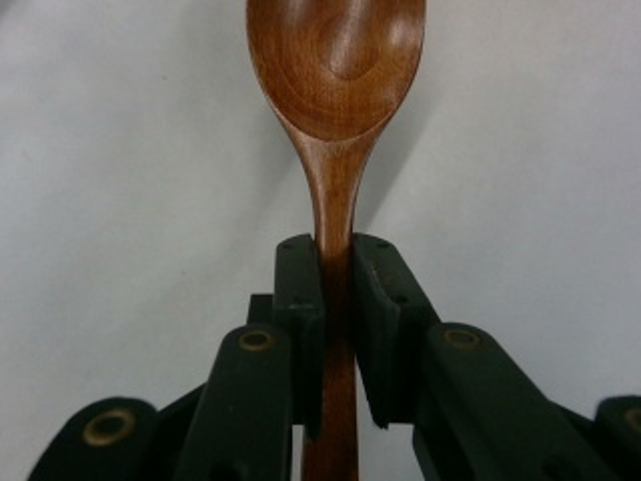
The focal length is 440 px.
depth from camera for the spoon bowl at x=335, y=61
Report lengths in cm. Close to 8.5 cm.
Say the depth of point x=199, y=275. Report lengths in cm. About 13.2 cm from the camera.
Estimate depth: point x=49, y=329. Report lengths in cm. About 12.7 cm from the camera.
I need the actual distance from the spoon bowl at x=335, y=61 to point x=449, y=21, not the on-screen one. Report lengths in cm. approx 7.9 cm
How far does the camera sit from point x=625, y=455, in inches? The depth is 2.0 in.
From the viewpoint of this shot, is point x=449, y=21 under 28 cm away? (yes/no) yes
